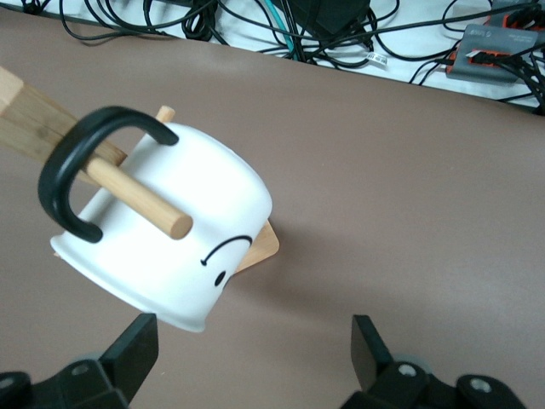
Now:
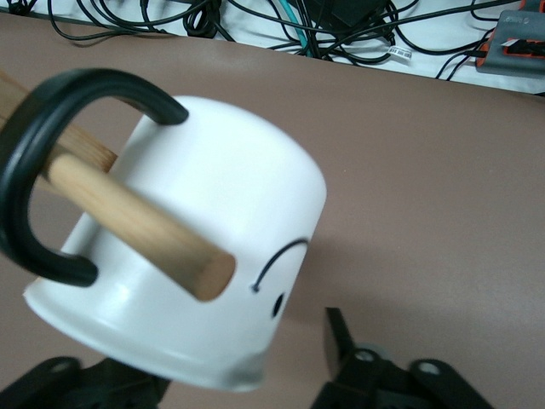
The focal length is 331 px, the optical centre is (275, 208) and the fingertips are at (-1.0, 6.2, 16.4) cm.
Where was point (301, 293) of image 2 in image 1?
[280, 271]
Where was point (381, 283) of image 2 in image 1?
[350, 264]
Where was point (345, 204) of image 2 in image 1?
[322, 193]
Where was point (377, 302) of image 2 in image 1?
[347, 281]
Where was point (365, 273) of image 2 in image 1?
[337, 254]
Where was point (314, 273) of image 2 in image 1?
[293, 253]
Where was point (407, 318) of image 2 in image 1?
[371, 295]
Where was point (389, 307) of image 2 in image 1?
[357, 285]
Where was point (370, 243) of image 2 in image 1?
[342, 228]
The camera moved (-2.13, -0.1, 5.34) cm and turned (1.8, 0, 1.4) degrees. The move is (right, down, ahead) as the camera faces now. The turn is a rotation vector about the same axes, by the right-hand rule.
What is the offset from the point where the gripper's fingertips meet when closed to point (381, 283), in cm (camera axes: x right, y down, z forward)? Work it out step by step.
In image 1: (350, 264)
Lens distortion: small
With the camera's turn undone = (350, 264) rotated by (-1.8, 0, -1.4) degrees = (352, 273)
Shift in x = 352 - 381 = -29 px
Pixels from centre = 352 - 275 = 77 px
Depth = (focal length * move right - pixels from centre * move ahead) / shift = (331 * (-2.13) - 77 * 5.34) / (-29) = (-705.03 - 411.18) / (-29) = -1116.21 / (-29) = 38.5 cm
Right of the camera = (x - centre x) * depth / focal length = (381 - 275) * 38.5 / 331 = 12.3 cm
Down from the camera = (y - centre y) * depth / focal length = (283 - 208) * 38.5 / 331 = 8.7 cm
From the fingertips = (right, down, depth) - fingertips = (12.3, 8.7, 38.5) - (-1.0, 6.2, 16.4) = (13.3, 2.5, 22.1) cm
Is that point where the fingertips would close? no
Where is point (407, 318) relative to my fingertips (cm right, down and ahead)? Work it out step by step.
In image 1: (371, 295)
Lens distortion: small
With the camera's turn undone = (371, 295) rotated by (-1.8, 0, -1.4) degrees = (374, 304)
Shift in x = 374 - 407 = -33 px
Pixels from centre = 374 - 275 = 99 px
Depth = (focal length * move right - pixels from centre * move ahead) / shift = (331 * (-2.13) - 99 * 5.34) / (-33) = (-705.03 - 528.66) / (-33) = -1233.69 / (-33) = 37.4 cm
Right of the camera: about 15.0 cm
Down from the camera: about 12.5 cm
From the fingertips = (right, down, depth) - fingertips = (15.0, 12.5, 37.4) - (-1.0, 6.2, 16.4) = (16.0, 6.3, 21.0) cm
Is that point where the fingertips would close? no
